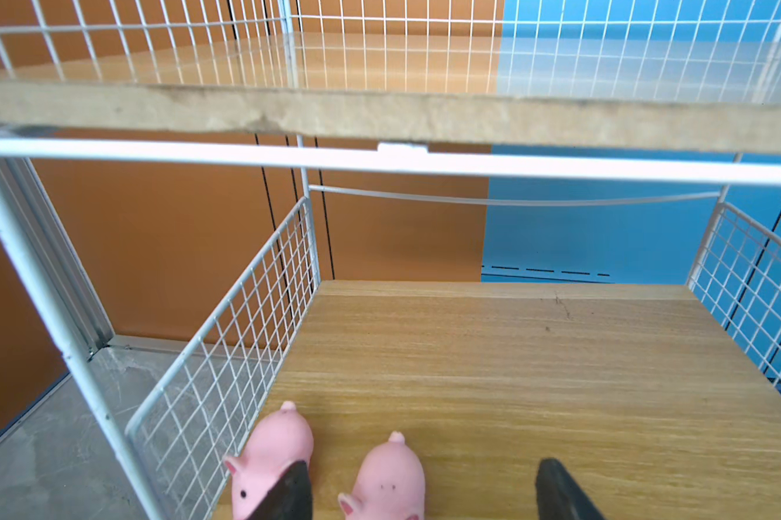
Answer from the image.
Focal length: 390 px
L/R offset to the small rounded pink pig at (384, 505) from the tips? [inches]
left 0.5
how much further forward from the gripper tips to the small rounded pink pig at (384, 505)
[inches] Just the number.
1.4
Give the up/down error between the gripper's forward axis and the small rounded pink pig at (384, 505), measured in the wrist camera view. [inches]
down 2.5
